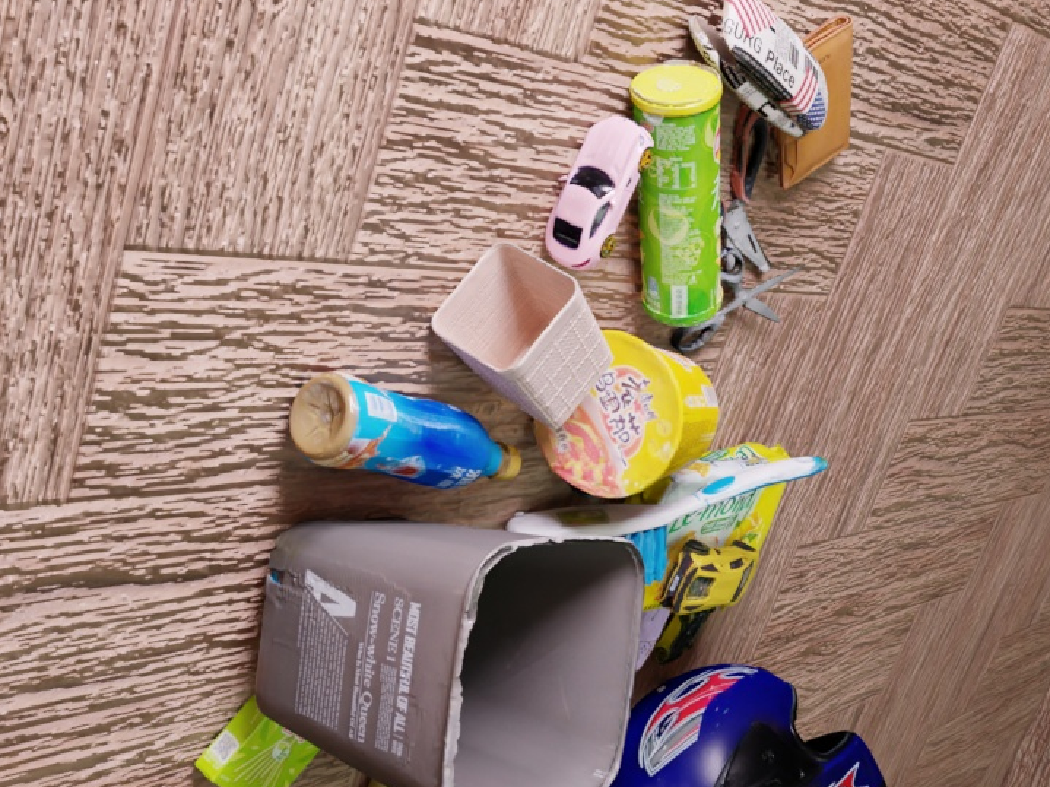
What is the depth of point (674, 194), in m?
1.06
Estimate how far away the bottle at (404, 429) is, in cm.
99.5
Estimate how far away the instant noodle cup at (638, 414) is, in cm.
114.1
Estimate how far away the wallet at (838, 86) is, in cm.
122.1
